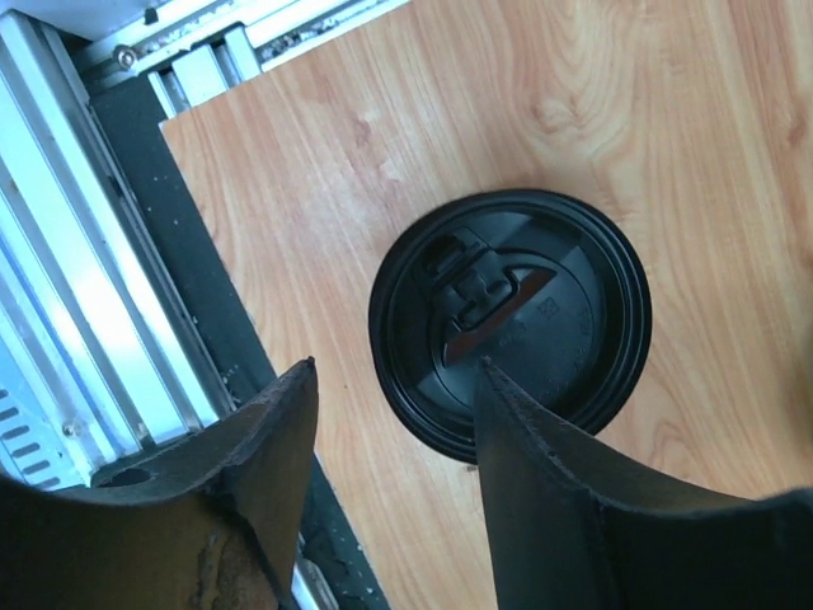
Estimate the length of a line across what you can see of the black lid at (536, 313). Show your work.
Actual size ~ 9.3 cm
Opposite edges: (372, 353), (648, 287)
Size in the image = sqrt((648 - 372)**2 + (353 - 287)**2) = 284 px
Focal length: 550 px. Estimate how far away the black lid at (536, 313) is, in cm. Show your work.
Depth = focal length * actual size / size in the image = 550 * 9.3 / 284 = 18.0 cm
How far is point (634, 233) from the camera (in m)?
0.245
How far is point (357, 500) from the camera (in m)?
0.288
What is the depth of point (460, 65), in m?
0.236
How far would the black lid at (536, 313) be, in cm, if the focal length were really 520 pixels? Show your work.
Depth = focal length * actual size / size in the image = 520 * 9.3 / 284 = 17.0 cm
